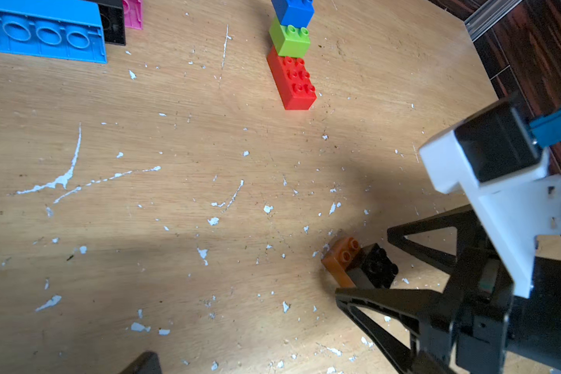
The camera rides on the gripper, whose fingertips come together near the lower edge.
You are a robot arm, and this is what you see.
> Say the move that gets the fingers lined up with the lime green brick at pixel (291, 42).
11mm right, 115mm up
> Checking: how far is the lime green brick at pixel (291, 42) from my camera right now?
Approximately 264mm
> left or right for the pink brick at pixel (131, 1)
Left
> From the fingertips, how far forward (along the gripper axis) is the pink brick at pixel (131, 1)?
Approximately 198mm
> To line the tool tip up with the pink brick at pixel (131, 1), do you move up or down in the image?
Up
